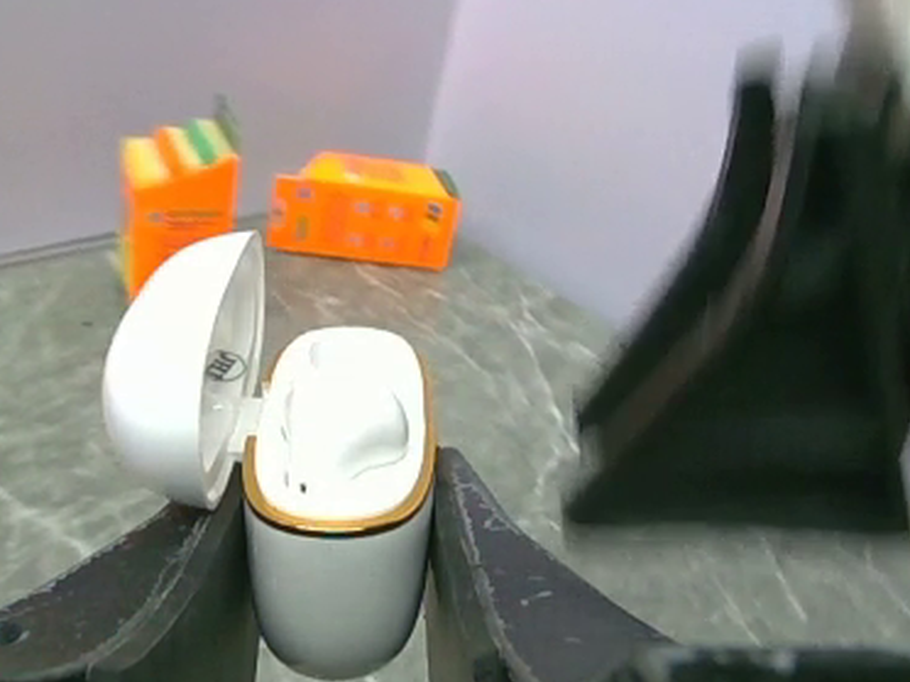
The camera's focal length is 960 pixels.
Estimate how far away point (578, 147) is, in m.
0.877
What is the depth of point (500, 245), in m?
0.975
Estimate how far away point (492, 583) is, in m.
0.091
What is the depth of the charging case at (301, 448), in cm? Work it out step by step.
Physical size ≈ 5.1 cm
Edges: (160, 269), (420, 597)
Size in pixels = sqrt((420 - 160)^2 + (597 - 269)^2) = 419 px
Distance from the camera = focal length * physical size / size in pixels = 960 * 5.1 / 419 = 11.7 cm
